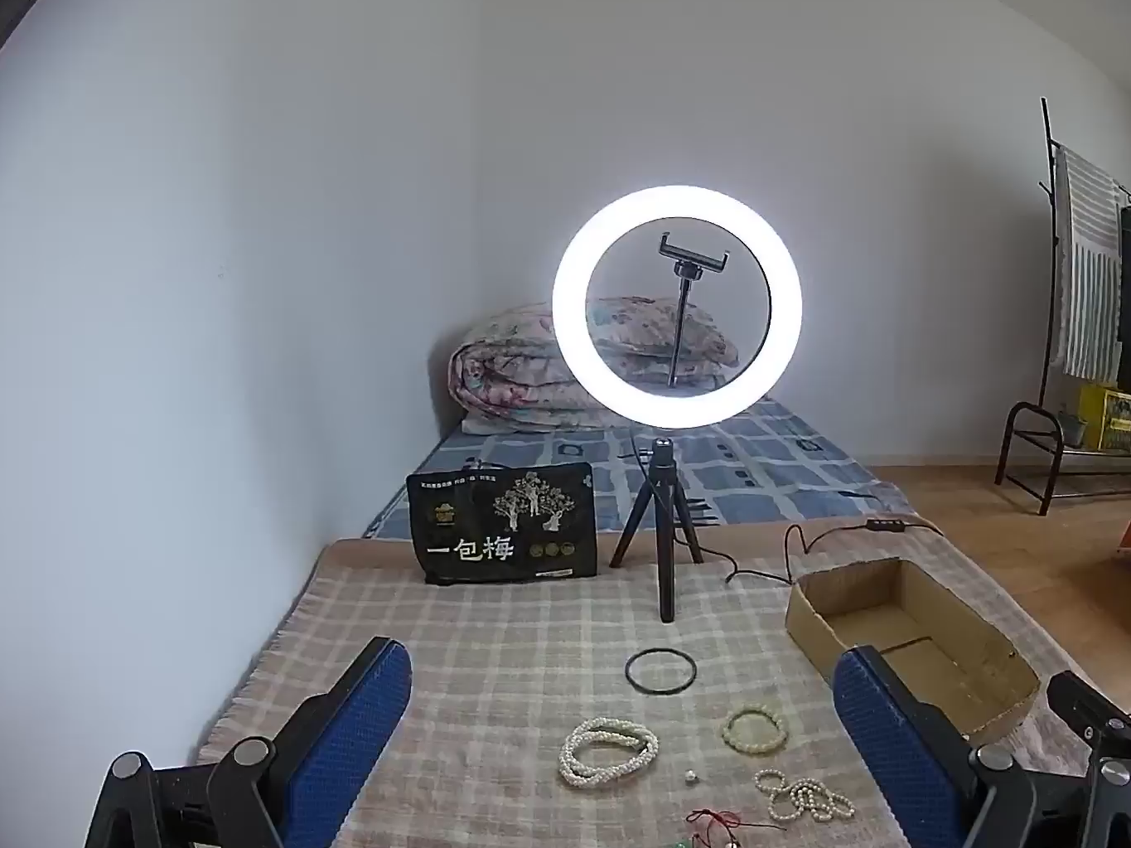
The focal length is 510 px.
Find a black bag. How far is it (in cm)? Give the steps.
Position in the image: (484, 525)
Opposite edges: (411, 528), (594, 518)
Size in the image = sqrt((594 - 411)^2 + (528 - 518)^2) = 183 px
Real size ≈ 23.4 cm
Distance = focal length * real size / size in the image = 510 * 23.4 / 183 = 65.2 cm
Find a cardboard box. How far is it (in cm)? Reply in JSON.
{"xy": [944, 651], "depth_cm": 46.7}
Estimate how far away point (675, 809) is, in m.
0.340
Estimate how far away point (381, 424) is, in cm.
90.6
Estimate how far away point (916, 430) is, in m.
1.881
